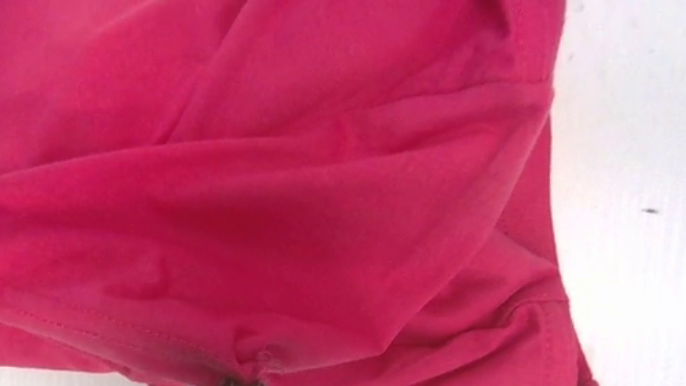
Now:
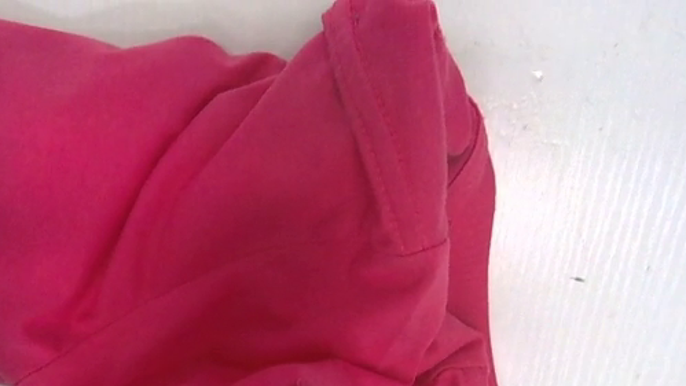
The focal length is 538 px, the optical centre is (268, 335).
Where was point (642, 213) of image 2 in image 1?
out of view
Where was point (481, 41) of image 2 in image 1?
out of view
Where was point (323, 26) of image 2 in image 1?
out of view
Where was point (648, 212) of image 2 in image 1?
out of view
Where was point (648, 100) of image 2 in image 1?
out of view
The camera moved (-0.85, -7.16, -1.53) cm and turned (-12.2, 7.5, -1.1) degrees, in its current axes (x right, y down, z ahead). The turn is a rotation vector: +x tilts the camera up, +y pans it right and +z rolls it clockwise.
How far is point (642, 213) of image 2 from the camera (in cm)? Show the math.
Match in image 1: out of view, so can't triangulate
Estimated depth: about 22.9 cm
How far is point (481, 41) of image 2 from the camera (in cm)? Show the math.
Match in image 1: out of view, so can't triangulate
Estimated depth: about 20.6 cm
